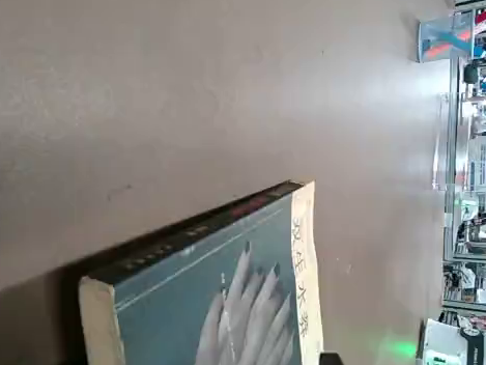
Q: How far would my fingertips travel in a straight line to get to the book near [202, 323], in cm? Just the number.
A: 1.5
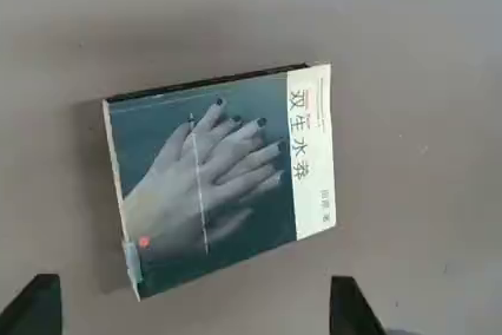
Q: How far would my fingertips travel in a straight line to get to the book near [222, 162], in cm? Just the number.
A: 23.3
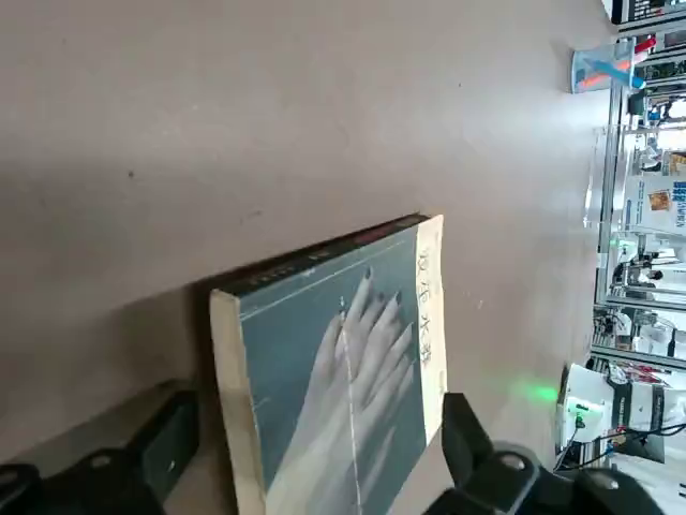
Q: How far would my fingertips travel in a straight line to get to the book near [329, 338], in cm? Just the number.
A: 3.3
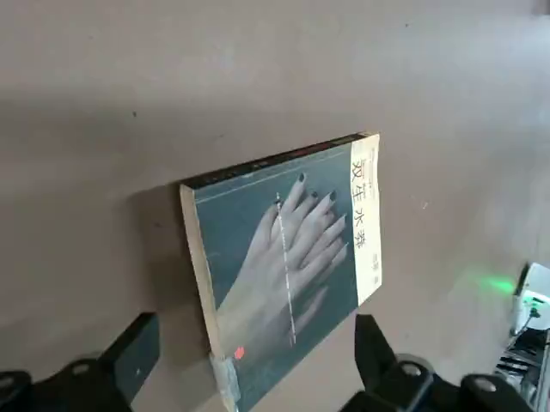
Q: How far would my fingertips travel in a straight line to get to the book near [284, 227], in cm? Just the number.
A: 9.0
